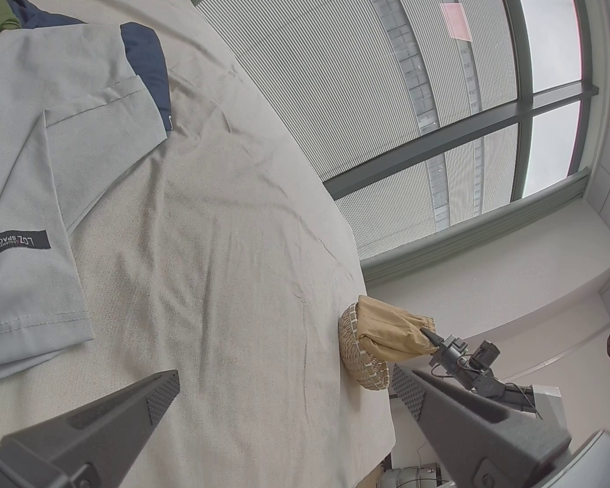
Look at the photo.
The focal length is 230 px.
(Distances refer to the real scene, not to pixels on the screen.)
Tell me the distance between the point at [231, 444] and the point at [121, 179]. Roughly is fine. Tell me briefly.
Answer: Straight line: 0.3 m.
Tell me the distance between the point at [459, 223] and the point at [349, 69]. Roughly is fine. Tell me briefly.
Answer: Straight line: 1.6 m.
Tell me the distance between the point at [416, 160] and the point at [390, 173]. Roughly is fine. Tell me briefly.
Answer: Straight line: 0.2 m.
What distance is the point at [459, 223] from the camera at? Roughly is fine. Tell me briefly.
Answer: Close to 1.9 m.
